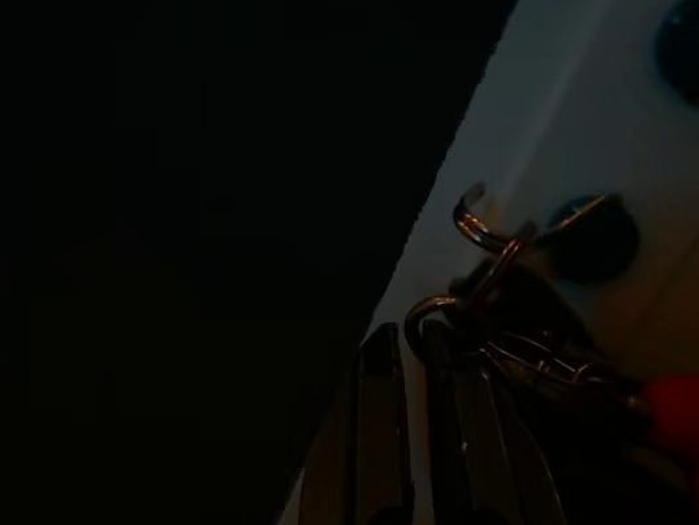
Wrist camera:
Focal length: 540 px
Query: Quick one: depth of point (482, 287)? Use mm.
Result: Approximately 107 mm.
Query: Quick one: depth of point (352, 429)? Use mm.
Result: Approximately 78 mm.
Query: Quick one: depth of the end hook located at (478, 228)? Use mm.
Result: Approximately 115 mm.
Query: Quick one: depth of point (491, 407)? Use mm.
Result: Approximately 80 mm.
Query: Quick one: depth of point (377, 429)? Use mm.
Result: Approximately 77 mm.
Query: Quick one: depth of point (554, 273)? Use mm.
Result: Approximately 113 mm.
